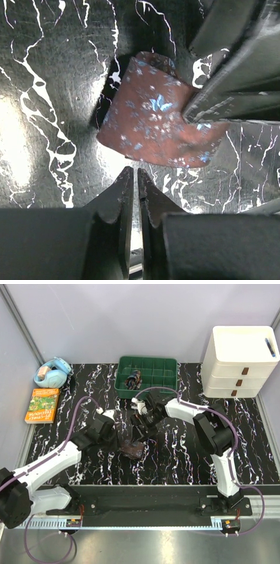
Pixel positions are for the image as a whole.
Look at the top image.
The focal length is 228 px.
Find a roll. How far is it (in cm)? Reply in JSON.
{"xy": [150, 119], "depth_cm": 16.3}
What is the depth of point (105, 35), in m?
0.20
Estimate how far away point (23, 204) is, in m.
0.21
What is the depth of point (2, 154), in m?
0.20
